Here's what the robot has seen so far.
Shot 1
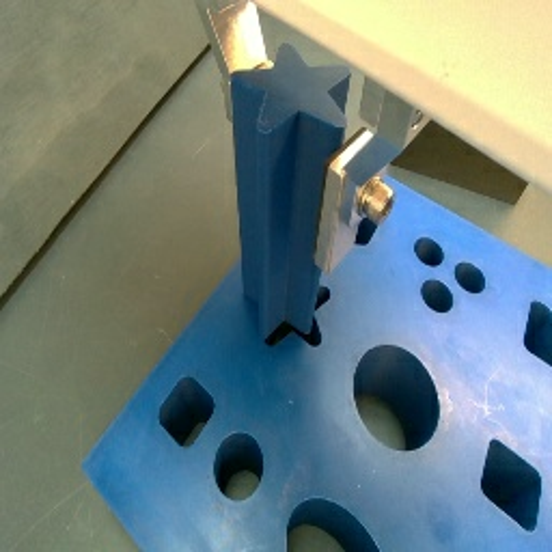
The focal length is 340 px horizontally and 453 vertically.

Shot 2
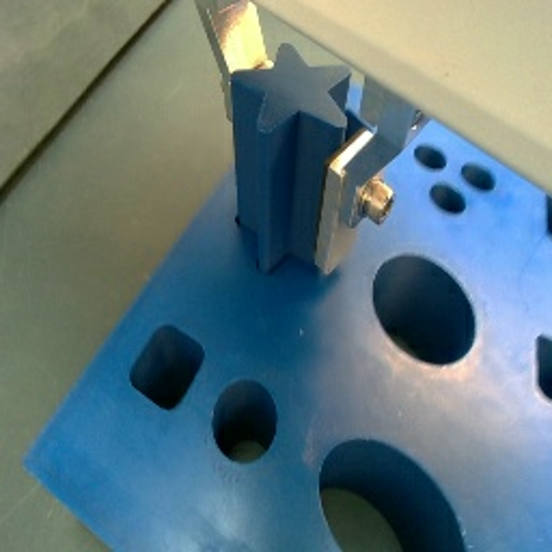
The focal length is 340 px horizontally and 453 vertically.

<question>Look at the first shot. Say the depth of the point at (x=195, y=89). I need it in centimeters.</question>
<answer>Approx. 39.7 cm</answer>
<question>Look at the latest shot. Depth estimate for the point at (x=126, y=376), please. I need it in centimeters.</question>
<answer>Approx. 12.7 cm</answer>
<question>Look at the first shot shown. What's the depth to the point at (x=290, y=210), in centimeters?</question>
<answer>Approx. 13.3 cm</answer>
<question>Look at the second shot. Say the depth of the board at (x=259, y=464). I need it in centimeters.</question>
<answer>Approx. 11.3 cm</answer>
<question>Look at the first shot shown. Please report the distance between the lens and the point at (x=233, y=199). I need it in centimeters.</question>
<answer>Approx. 31.0 cm</answer>
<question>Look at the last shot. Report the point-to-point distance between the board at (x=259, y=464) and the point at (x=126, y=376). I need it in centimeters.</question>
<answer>Approx. 5.6 cm</answer>
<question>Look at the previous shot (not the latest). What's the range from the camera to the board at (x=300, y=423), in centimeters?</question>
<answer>Approx. 16.5 cm</answer>
